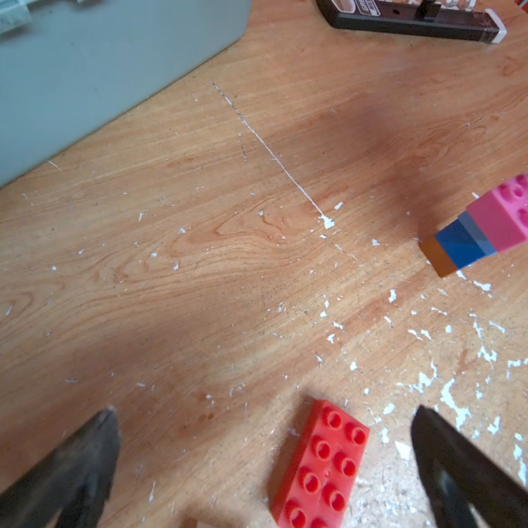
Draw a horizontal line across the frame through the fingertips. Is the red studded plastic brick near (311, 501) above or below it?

In the frame, the red studded plastic brick near (311, 501) is below the fingertips.

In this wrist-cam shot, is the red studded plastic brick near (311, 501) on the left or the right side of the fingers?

Going by the photo, right.

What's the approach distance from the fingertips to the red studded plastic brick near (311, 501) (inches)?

1.0 inches.

